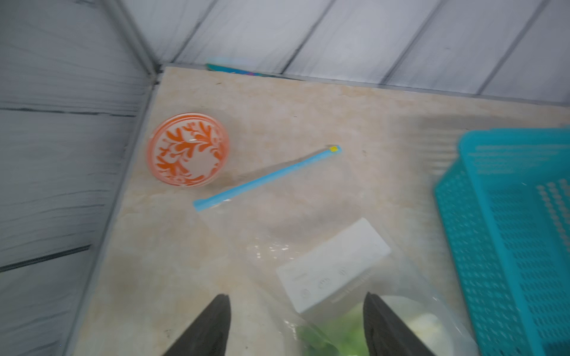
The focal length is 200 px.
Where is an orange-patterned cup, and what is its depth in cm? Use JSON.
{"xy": [188, 149], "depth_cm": 32.9}
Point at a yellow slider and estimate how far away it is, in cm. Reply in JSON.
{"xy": [333, 149], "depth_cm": 36.7}
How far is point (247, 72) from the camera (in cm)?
41.9
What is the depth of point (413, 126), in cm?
40.6
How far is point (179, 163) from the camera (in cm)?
31.8
